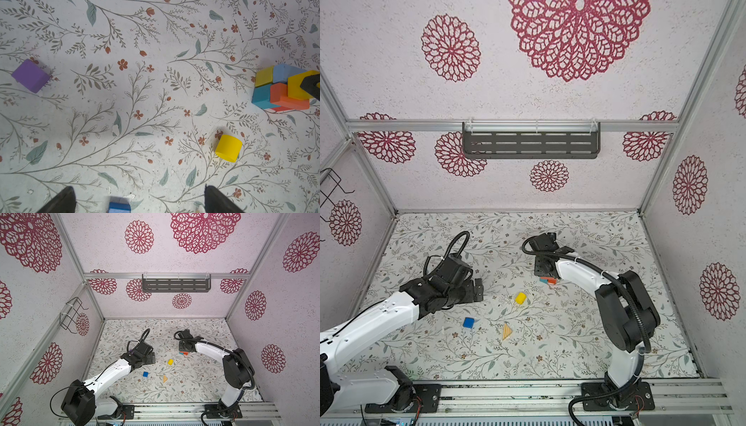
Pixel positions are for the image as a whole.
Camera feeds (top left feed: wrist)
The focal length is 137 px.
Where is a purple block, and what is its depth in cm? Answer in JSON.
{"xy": [30, 75], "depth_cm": 17.9}
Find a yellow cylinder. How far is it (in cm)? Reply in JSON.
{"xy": [228, 148], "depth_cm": 21.0}
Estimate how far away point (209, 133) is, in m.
0.235
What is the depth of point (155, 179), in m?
0.209
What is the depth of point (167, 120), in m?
0.223
